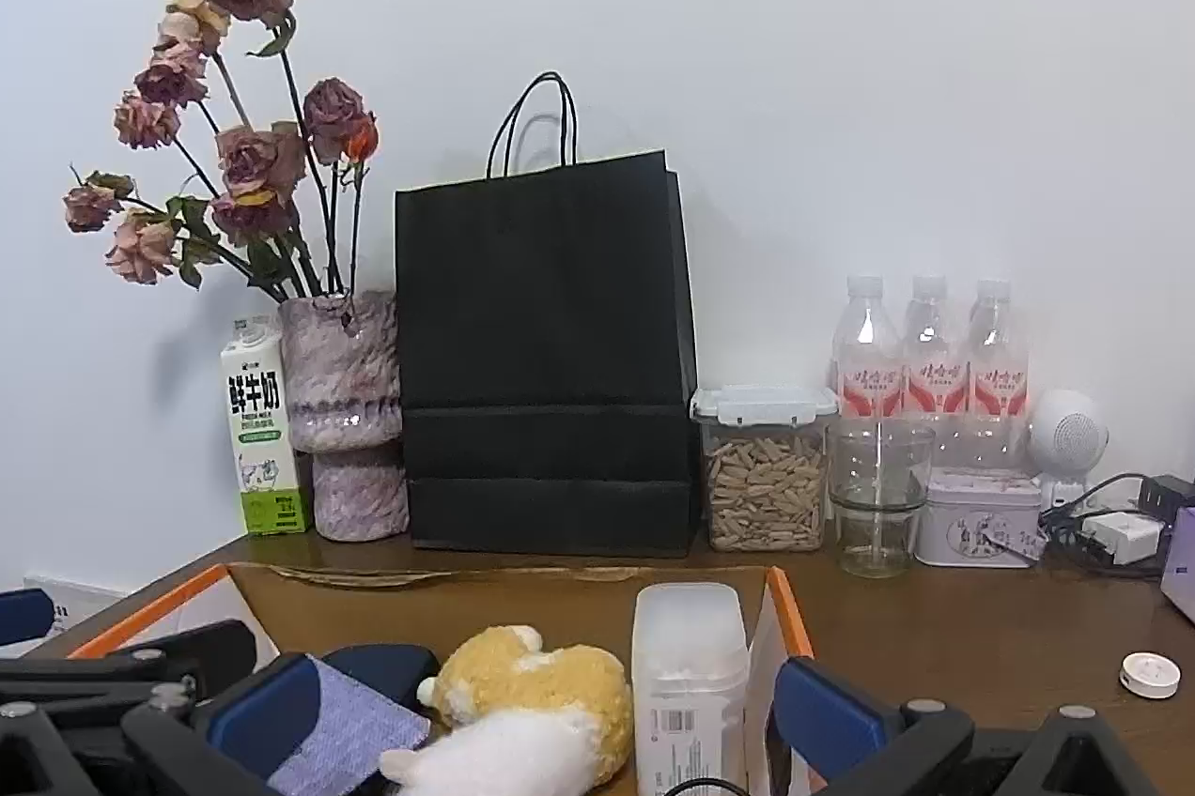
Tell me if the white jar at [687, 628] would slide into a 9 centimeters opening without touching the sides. yes
